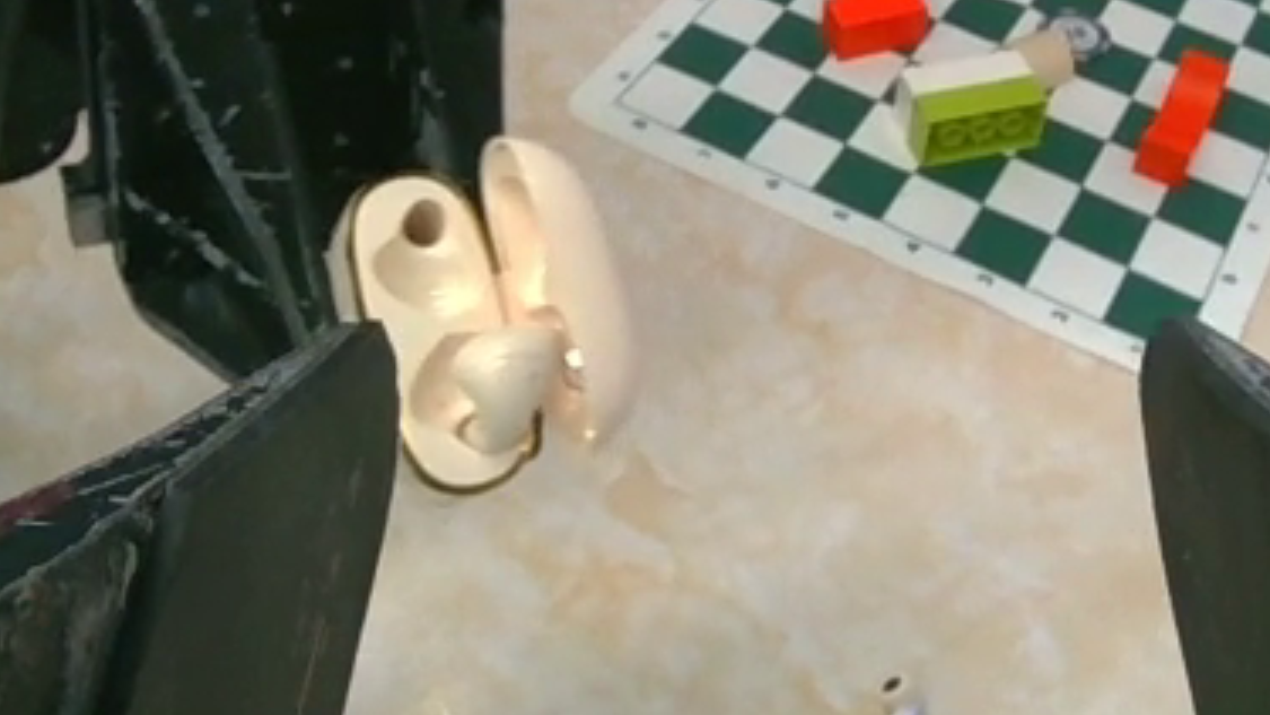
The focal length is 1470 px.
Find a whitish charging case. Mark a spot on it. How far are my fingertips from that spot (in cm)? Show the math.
Where the fingertips would meet: pixel (771, 351), depth ≈ 14.9 cm
Whitish charging case: pixel (496, 299), depth ≈ 23.7 cm
Forward = object depth − fingertip depth = 23.7 − 14.9 = 8.8 cm
Right of the fingertips ≈ -4.7 cm
Down from the fingertips ≈ 0.4 cm
Straight-line distance = √(forward² + right² + down²) = √(8.8² + (-4.7)² + 0.4²) = 10.0 cm
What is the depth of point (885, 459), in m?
0.600
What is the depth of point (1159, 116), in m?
0.736
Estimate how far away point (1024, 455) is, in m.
0.606
